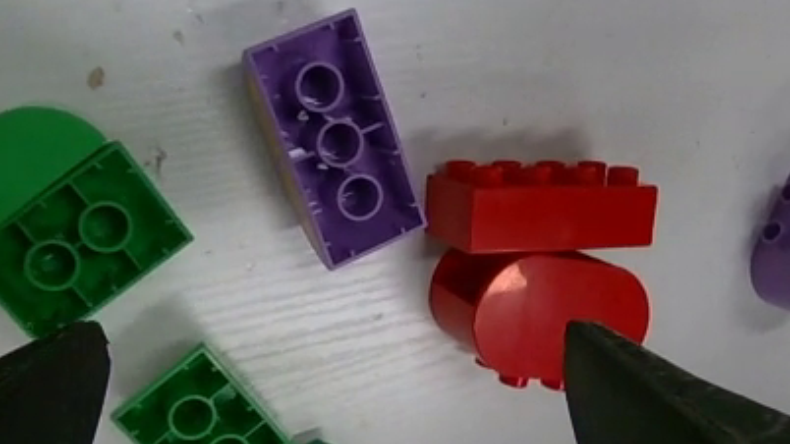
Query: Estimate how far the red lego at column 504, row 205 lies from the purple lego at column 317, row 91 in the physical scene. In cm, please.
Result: 6.1 cm
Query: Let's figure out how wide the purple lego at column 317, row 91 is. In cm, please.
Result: 3.3 cm
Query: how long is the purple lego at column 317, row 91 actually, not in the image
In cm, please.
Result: 6.3 cm
